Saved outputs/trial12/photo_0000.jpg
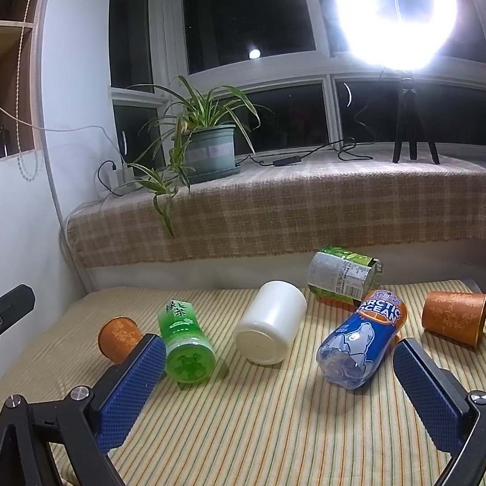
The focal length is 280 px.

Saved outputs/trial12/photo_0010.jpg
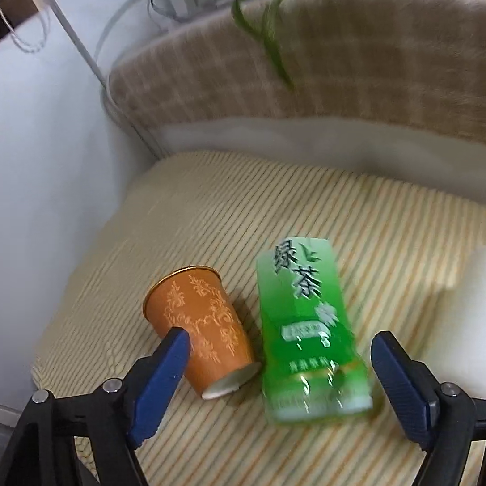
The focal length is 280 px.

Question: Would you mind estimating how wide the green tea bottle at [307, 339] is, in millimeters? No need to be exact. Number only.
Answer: 54

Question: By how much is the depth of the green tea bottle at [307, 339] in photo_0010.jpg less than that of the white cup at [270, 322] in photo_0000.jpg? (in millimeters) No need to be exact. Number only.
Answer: 167

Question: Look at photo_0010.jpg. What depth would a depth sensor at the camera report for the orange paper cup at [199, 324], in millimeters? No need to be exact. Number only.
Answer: 177

